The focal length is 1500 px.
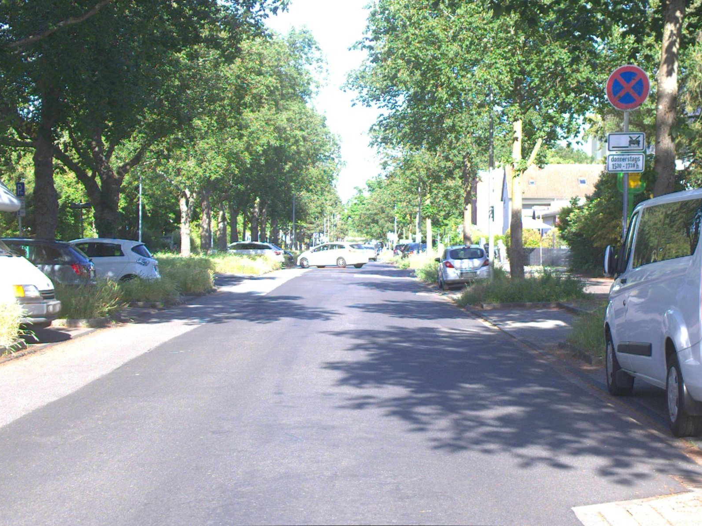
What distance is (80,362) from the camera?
19.0 meters

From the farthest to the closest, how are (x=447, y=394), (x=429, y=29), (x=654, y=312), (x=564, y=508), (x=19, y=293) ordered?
1. (x=429, y=29)
2. (x=19, y=293)
3. (x=447, y=394)
4. (x=654, y=312)
5. (x=564, y=508)

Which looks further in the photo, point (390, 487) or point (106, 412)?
point (106, 412)

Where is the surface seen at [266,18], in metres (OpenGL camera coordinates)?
(-1.55, 4.49, -27.71)

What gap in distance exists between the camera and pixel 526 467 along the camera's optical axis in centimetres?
1049

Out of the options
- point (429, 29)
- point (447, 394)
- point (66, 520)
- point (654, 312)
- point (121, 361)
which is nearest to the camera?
point (66, 520)

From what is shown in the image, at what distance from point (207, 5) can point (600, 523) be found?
2147cm

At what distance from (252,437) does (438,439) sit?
4.82 ft

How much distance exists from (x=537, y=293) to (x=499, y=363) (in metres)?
16.1

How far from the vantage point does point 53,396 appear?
49.4ft

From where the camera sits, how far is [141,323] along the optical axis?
1131 inches

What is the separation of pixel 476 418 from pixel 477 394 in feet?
7.34

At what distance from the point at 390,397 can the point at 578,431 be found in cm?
276

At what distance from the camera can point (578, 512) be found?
8.72 metres

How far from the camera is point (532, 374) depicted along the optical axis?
60.4ft

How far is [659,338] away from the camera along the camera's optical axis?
43.0 feet

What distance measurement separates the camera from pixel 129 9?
94.1ft

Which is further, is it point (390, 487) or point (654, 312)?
point (654, 312)

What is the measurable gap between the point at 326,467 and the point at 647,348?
462 centimetres

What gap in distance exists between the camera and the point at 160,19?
28.3m

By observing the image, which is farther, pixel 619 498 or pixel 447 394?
pixel 447 394

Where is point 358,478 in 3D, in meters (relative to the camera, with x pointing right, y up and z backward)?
(0.05, -1.38, -9.71)

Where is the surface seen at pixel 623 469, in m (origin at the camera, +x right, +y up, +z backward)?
(1.91, -1.44, -10.54)
